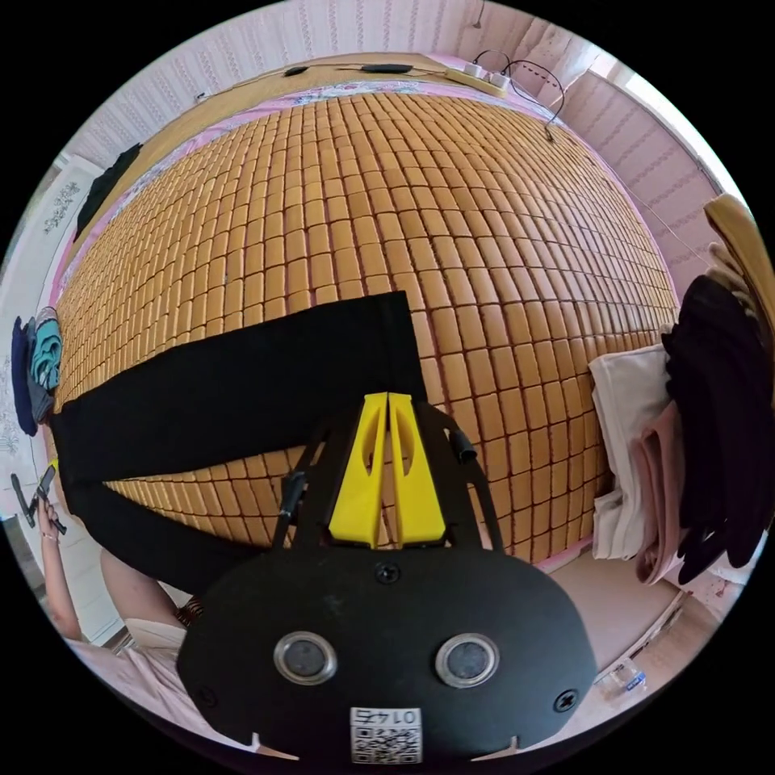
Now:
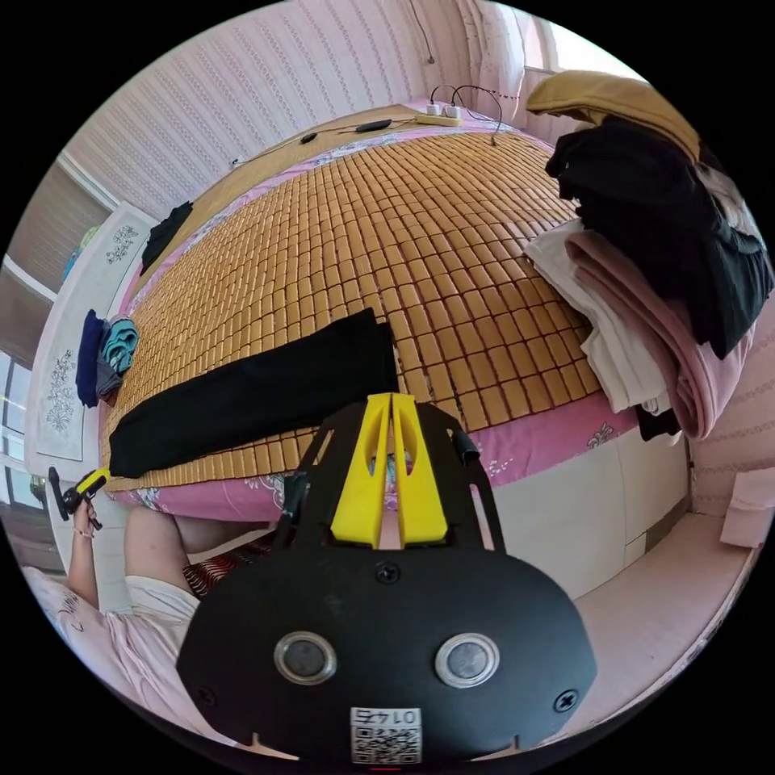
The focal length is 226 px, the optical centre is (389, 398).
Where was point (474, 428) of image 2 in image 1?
hidden
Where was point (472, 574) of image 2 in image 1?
on the gripper
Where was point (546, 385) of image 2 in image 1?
[550, 539]
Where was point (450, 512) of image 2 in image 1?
on the gripper
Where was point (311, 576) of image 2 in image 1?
on the gripper
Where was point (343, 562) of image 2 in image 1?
on the gripper
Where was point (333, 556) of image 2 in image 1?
on the gripper
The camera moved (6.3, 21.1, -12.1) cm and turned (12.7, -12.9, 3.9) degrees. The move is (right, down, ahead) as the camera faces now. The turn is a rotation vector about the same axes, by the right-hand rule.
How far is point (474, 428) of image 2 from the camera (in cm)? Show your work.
In image 1: hidden, so can't triangulate
Depth ≈ 24.3 cm
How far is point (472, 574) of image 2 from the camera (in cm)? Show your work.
In image 1: it moves with the camera, so can't triangulate
Depth ≈ 4.3 cm
